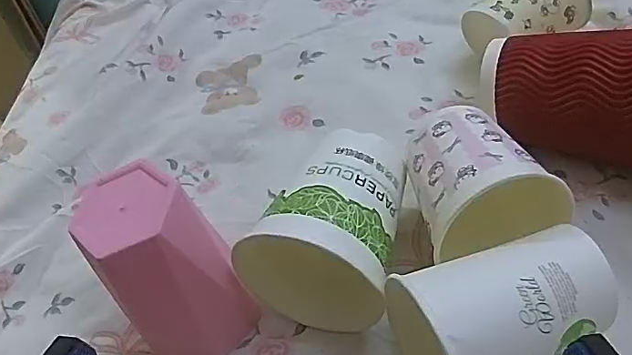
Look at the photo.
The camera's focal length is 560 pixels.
Q: Let me know the length of the green-printed paper cup at (x=313, y=259).
A: 96 mm
Q: need width of the green-printed paper cup at (x=313, y=259)
A: 60 mm
Q: distance from camera to the green-printed paper cup at (x=313, y=259)?
A: 234 mm
